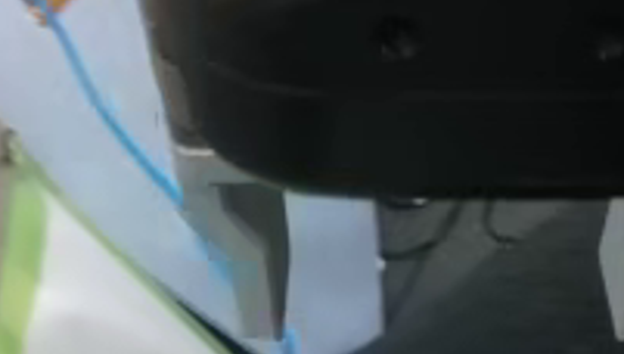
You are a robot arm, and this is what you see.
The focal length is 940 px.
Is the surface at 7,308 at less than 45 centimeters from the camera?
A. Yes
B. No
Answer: B
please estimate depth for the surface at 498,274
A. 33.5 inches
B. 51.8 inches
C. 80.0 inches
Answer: A
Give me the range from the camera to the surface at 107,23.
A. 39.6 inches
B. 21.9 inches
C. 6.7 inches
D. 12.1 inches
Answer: A
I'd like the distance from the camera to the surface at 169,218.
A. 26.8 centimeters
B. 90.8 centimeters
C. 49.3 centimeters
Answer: B
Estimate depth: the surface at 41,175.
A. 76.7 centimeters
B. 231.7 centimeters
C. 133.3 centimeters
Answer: A
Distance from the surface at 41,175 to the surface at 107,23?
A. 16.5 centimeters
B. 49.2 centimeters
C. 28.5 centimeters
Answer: C
